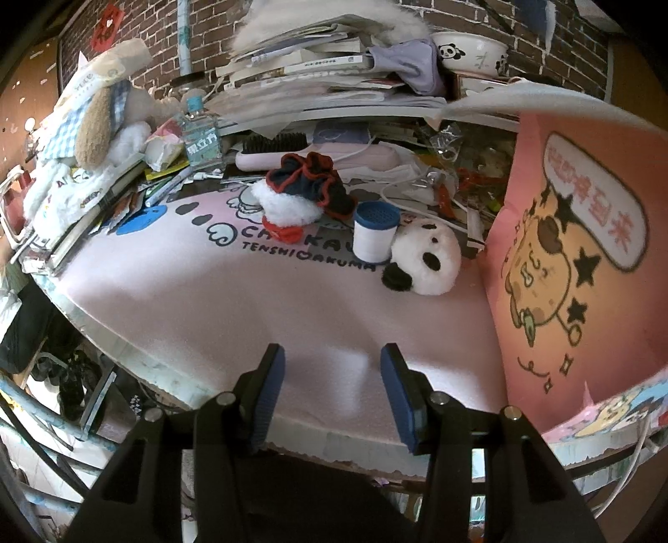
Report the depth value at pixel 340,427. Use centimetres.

10.8 cm

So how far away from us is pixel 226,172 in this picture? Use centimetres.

29.0 cm

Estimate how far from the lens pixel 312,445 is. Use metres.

0.102 m

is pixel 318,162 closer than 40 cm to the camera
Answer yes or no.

yes

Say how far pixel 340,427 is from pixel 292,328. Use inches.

2.5 in

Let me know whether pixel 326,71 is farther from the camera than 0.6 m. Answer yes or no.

no

